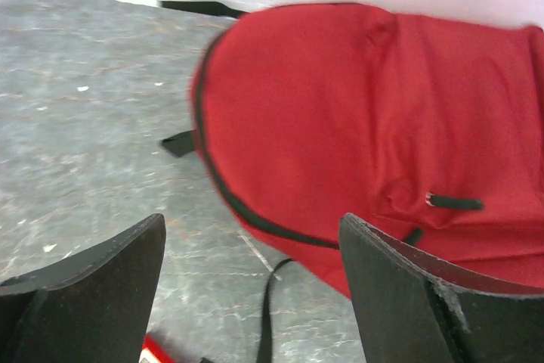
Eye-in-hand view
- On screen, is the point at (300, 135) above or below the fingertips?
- In the picture, the point at (300, 135) is above the fingertips.
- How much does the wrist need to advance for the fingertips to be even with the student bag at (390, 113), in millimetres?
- The student bag at (390, 113) is 185 millimetres ahead.
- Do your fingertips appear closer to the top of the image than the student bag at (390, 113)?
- No.
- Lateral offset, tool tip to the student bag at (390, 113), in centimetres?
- Around 14 centimetres right.
